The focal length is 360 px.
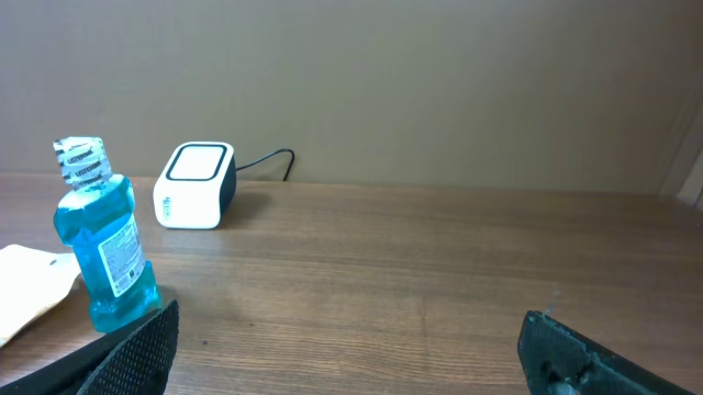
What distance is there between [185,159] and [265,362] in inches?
13.07

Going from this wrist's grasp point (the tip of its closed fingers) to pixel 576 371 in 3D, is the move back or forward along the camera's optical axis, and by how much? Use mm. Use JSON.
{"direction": "back", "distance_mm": 22}

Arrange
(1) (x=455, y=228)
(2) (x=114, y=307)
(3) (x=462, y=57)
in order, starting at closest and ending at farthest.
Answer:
(2) (x=114, y=307) → (1) (x=455, y=228) → (3) (x=462, y=57)

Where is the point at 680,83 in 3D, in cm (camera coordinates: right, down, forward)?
(50.8, -17.2, 54.0)

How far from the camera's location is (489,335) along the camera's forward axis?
328mm

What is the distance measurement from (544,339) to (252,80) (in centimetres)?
57.4

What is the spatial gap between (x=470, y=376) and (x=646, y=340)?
179mm

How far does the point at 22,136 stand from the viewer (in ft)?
2.087

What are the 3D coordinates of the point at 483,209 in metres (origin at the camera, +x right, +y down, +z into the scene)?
(0.212, 0.020, 0.556)

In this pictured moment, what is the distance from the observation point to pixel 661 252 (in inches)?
17.89

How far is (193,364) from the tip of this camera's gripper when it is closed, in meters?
0.260

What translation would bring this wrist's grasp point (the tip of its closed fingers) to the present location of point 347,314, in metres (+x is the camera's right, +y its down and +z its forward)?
(0.000, 0.081, 0.255)

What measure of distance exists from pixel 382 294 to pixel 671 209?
1.732 ft

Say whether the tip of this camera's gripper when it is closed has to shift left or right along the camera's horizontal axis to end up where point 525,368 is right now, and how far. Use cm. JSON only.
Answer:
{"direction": "right", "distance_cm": 4.7}

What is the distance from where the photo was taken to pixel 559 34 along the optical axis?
52.0 centimetres

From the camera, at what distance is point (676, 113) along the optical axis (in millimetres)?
559

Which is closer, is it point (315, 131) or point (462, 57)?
point (462, 57)

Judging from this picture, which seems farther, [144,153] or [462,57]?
[144,153]

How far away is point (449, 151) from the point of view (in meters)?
0.609

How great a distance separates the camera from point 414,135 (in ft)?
1.968

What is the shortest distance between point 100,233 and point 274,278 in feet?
0.571

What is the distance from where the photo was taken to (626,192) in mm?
621

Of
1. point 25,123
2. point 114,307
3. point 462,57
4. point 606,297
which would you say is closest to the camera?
point 114,307

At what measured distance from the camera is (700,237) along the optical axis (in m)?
0.490

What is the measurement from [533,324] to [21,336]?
42.1 cm

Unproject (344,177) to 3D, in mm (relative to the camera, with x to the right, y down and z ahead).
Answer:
(-6, -34, 639)

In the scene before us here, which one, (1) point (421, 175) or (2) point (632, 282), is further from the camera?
(1) point (421, 175)
